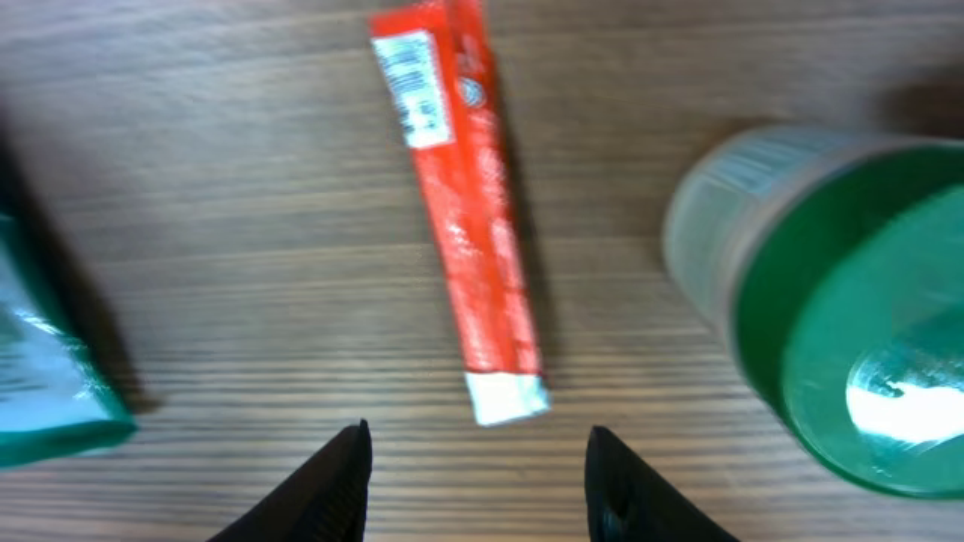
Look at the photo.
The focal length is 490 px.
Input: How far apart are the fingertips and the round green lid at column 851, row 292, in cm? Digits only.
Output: 7
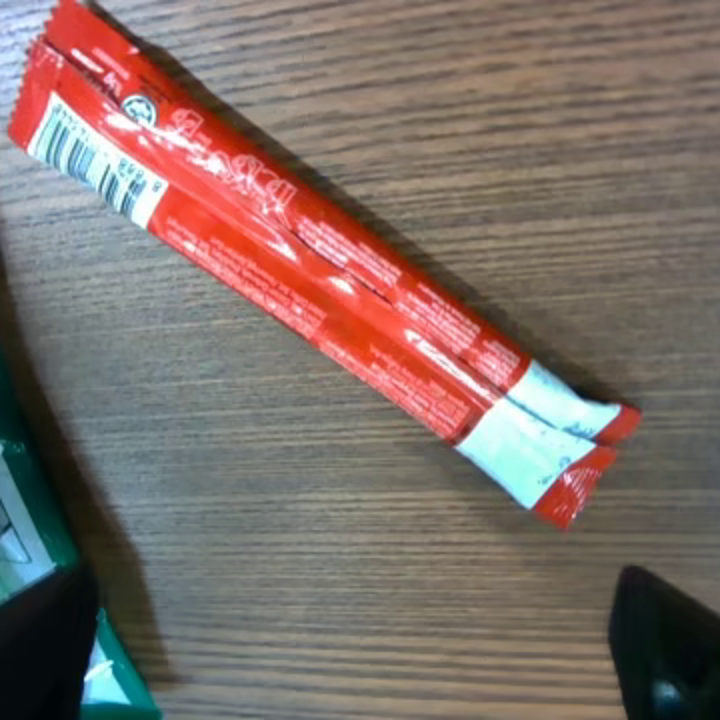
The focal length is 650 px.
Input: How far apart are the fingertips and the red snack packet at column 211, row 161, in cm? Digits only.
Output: 9
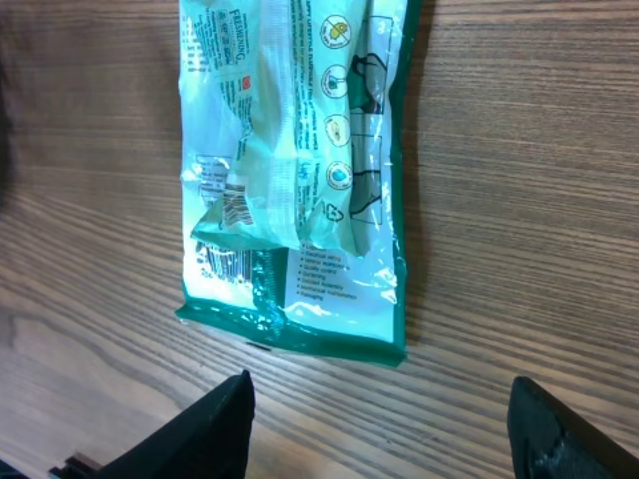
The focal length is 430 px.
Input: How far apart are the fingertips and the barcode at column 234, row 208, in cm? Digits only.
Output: 12
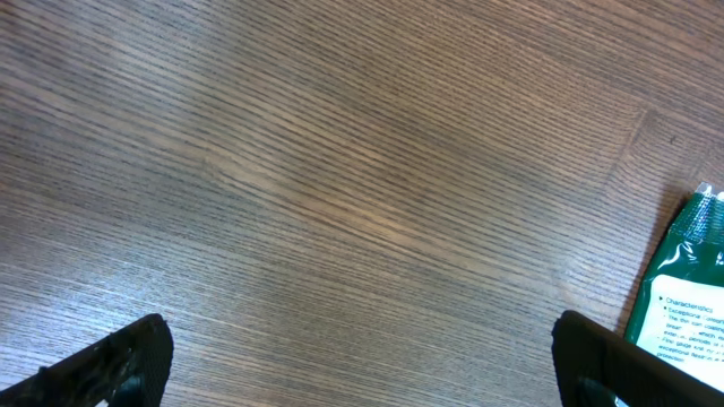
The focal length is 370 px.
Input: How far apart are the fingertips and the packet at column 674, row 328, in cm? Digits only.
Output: 18
